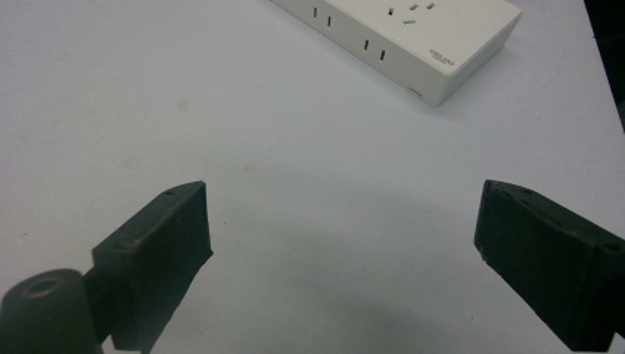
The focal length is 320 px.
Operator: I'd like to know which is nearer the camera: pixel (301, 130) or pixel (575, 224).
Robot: pixel (575, 224)
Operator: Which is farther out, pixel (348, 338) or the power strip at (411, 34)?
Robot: the power strip at (411, 34)
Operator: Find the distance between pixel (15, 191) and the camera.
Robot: 14.9 centimetres
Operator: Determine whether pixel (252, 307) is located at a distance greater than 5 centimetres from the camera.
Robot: yes
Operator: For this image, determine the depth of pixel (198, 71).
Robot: 19.4 centimetres
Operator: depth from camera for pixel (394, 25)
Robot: 18.5 centimetres
